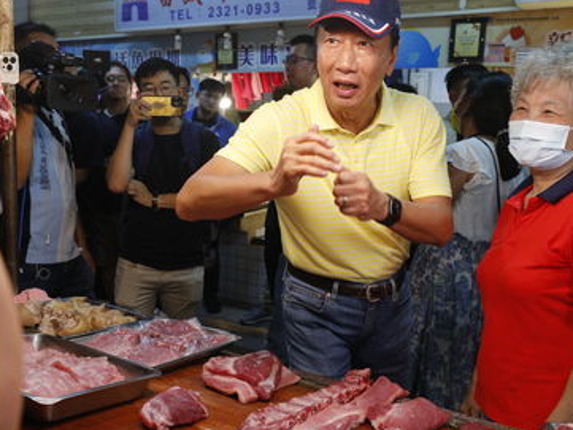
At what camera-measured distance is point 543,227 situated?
2.49 m

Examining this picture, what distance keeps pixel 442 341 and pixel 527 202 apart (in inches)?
79.2

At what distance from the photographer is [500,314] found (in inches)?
103

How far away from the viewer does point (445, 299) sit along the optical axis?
4414 millimetres

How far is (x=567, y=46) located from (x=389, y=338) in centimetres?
151

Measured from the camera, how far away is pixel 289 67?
5.86 metres

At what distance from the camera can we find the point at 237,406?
7.58ft

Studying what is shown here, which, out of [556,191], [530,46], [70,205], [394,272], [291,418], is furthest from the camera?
[530,46]

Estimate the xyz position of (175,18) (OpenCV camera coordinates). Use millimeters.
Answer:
(-1699, -3009, 9988)

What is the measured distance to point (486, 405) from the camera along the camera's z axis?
8.99 feet

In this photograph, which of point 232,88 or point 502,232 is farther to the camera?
point 232,88

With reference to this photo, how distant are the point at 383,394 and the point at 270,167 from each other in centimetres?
123

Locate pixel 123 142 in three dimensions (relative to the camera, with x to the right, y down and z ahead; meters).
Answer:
(-1.26, -0.56, 4.98)

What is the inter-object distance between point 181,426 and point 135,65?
9809 mm

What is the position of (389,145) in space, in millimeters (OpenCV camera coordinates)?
(489, -328, 3027)

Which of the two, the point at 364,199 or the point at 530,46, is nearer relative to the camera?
the point at 364,199

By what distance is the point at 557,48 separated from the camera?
2621 mm

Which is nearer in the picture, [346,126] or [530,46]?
[346,126]

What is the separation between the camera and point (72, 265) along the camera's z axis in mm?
4654

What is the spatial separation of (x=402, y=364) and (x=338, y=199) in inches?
44.1

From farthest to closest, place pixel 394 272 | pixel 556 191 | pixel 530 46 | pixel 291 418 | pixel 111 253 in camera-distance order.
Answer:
pixel 530 46 → pixel 111 253 → pixel 394 272 → pixel 556 191 → pixel 291 418

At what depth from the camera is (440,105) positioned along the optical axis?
26.3 ft

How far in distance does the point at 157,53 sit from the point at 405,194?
856 cm
